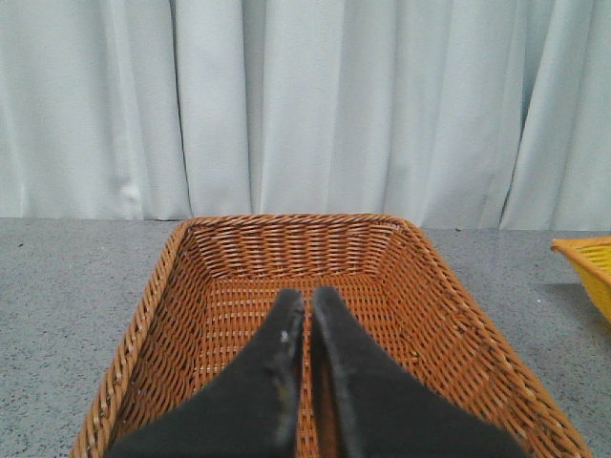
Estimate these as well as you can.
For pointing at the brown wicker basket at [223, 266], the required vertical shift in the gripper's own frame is down.
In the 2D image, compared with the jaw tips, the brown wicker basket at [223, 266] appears higher.
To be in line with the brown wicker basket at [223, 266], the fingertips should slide 3.1 inches left.
